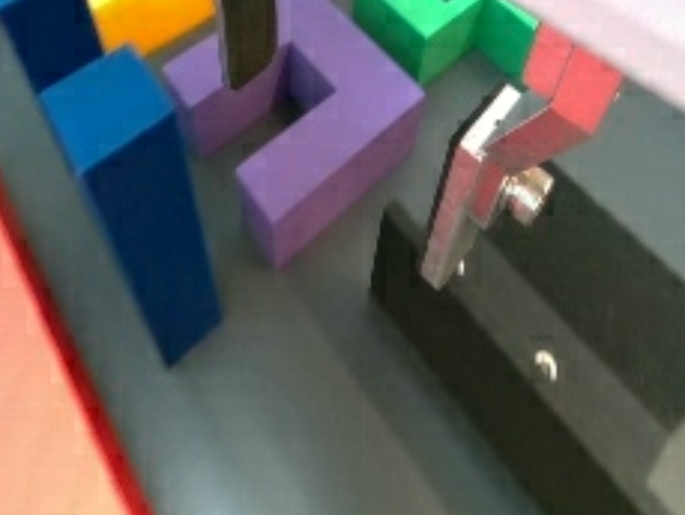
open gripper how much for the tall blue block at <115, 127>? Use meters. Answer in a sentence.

I'd say 0.029 m.

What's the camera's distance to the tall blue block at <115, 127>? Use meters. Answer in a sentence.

It's about 0.133 m away.

